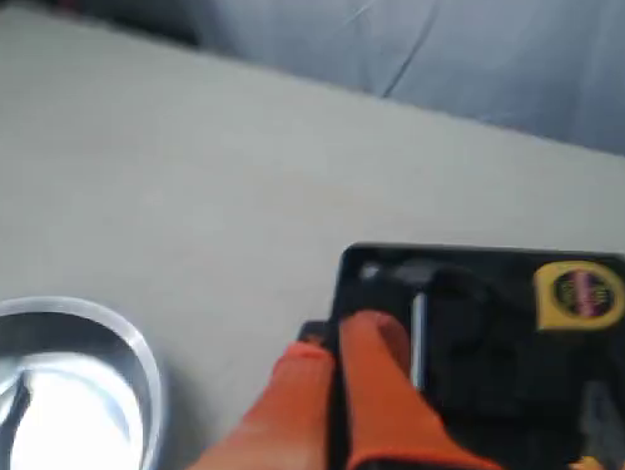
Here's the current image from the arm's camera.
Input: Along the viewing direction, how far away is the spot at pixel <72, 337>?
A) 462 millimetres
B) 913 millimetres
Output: A
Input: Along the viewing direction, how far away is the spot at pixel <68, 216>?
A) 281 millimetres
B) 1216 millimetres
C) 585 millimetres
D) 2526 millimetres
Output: C
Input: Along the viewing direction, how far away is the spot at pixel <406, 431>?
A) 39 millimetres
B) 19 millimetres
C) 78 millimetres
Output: C
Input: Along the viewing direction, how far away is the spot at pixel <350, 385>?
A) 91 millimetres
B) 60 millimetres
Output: A
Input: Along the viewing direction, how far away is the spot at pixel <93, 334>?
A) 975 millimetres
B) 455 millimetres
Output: B
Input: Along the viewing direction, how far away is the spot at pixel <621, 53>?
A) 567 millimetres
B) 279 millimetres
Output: A
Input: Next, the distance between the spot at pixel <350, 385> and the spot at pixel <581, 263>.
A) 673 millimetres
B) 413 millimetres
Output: B
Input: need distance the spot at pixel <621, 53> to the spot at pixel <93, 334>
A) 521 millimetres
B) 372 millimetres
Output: A
